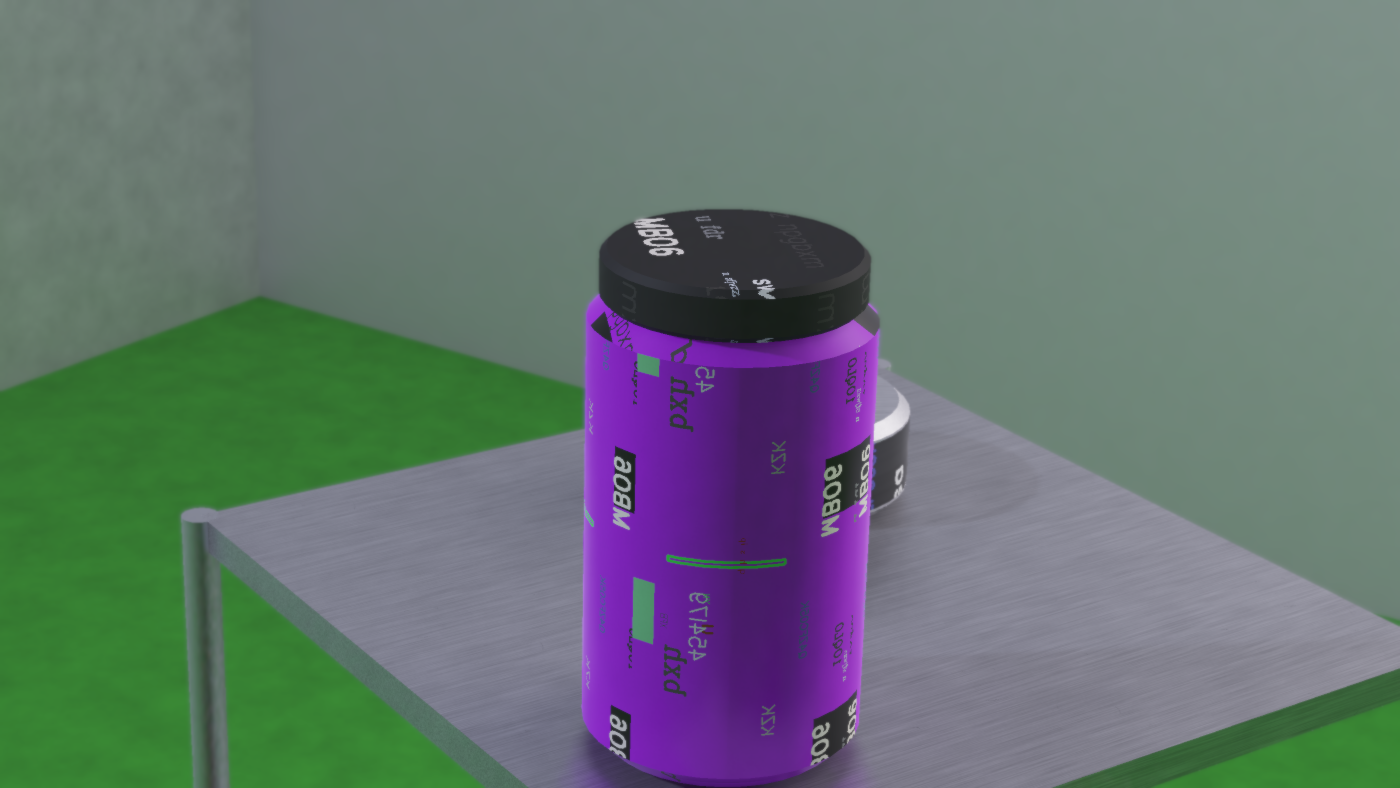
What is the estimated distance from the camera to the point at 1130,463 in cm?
384.9

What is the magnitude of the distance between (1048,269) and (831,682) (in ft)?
10.20

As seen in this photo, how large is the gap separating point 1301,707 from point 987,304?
3.09 meters

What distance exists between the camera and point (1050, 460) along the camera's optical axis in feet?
3.31

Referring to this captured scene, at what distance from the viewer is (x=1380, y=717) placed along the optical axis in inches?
134.39

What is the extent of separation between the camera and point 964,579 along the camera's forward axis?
90.9cm

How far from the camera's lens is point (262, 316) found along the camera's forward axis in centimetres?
467.8

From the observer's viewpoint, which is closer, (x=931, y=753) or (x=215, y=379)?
(x=931, y=753)

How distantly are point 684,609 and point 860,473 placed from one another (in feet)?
0.20

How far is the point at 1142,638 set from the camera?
2.859 feet

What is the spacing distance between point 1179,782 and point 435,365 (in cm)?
167.1

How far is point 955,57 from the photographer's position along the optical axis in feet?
12.55

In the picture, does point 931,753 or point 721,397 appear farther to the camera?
point 931,753

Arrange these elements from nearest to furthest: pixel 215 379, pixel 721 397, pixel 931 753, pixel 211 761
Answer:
pixel 721 397, pixel 931 753, pixel 211 761, pixel 215 379

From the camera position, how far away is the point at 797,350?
728 mm

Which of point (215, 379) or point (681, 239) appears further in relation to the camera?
point (215, 379)

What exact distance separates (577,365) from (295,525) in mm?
3462

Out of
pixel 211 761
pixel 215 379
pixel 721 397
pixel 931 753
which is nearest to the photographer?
pixel 721 397

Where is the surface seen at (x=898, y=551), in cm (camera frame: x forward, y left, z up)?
(92.9, -6.8, -5.4)

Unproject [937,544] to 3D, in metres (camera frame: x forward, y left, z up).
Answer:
(0.935, -0.081, -0.052)

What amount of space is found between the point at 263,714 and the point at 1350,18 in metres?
1.62

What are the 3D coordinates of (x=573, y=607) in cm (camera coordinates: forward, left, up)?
(88.2, 4.1, -6.9)

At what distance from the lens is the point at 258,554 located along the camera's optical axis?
913mm
